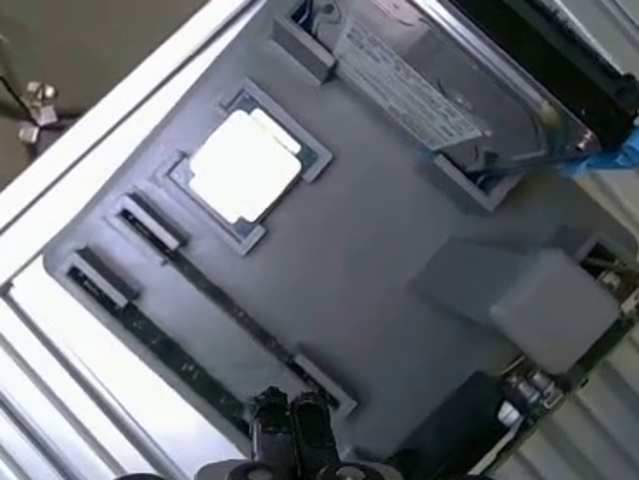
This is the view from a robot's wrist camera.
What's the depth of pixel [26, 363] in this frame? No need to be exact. 34 centimetres
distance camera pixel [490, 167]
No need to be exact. 27 centimetres
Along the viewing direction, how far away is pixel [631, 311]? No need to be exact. 27 centimetres
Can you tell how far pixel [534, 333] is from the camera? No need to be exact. 20 centimetres
